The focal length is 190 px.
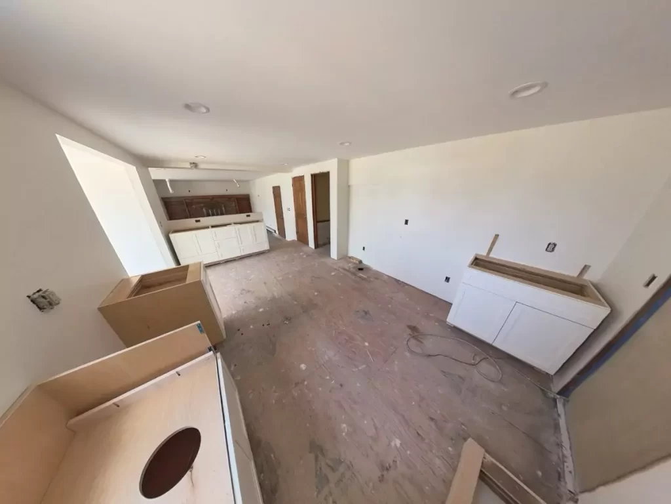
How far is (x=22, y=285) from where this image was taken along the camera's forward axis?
89 cm

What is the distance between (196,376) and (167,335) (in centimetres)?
30

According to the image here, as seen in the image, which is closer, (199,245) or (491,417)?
(491,417)

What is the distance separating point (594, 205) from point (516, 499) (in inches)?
89.3

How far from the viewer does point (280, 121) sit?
5.46 feet

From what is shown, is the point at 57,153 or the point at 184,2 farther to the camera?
the point at 57,153

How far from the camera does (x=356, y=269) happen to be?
3.68m

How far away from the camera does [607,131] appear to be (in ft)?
4.89

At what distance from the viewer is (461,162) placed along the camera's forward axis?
228 centimetres

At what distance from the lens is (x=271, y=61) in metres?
0.90

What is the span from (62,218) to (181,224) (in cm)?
290

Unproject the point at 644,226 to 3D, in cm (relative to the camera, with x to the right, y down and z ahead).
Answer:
(236, -20, 142)

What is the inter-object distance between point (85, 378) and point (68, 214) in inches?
43.1

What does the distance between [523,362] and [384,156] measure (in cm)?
312

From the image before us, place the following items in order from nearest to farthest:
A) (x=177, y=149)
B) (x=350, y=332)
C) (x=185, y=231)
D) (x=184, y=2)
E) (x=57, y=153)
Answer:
(x=184, y=2), (x=57, y=153), (x=350, y=332), (x=177, y=149), (x=185, y=231)

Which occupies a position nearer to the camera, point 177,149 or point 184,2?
point 184,2

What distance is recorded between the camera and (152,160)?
130 inches

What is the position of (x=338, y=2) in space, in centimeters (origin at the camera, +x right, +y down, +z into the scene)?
(1, -82, 62)

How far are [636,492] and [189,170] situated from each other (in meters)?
5.90

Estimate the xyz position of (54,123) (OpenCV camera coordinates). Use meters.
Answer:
(-1.98, -0.91, 1.31)

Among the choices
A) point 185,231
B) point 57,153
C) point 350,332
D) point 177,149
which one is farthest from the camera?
point 185,231

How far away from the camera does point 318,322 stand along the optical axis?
2.39 metres

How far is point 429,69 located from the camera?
94cm
